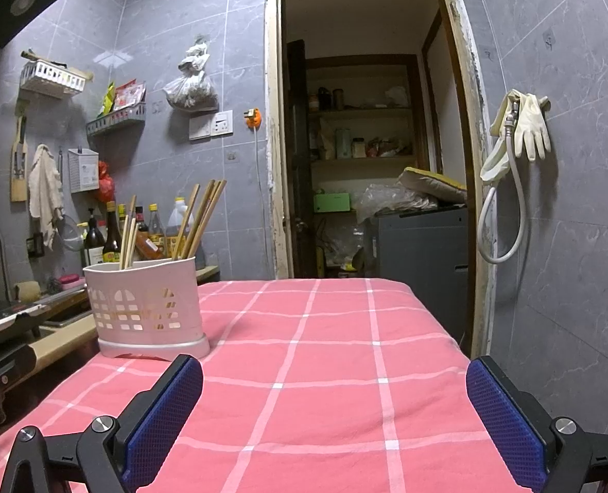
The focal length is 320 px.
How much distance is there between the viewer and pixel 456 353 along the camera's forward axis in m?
0.325

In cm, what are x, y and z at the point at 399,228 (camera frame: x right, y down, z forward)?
(41.9, -8.2, 135.6)

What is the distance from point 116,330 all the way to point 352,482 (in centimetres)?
36.4

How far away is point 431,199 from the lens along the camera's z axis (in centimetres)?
142.9

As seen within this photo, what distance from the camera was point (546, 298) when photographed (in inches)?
28.90

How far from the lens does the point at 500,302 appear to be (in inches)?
37.81

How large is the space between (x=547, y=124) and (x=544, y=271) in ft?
1.455

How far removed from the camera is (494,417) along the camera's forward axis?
0.076 metres

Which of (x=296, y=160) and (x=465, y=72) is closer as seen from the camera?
(x=465, y=72)

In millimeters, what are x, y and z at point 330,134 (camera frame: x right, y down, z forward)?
(185, -838, 2266)

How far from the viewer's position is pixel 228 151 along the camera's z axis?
105.6cm

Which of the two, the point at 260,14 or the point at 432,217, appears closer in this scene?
the point at 260,14

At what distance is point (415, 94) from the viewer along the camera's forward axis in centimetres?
203.6

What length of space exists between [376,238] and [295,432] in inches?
50.65

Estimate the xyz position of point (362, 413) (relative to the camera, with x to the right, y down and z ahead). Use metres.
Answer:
(0.047, 0.141, 0.238)

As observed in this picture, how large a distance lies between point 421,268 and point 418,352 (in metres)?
1.094

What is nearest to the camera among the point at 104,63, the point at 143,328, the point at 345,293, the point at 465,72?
the point at 143,328

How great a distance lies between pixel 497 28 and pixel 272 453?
1.351 metres

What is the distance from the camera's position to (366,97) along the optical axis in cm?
219.9

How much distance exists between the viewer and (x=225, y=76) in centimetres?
102.6

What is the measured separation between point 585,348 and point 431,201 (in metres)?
1.021

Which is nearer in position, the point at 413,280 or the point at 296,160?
the point at 413,280

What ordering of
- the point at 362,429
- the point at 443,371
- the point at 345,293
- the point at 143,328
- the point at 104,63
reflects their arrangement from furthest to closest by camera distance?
the point at 104,63, the point at 345,293, the point at 143,328, the point at 443,371, the point at 362,429
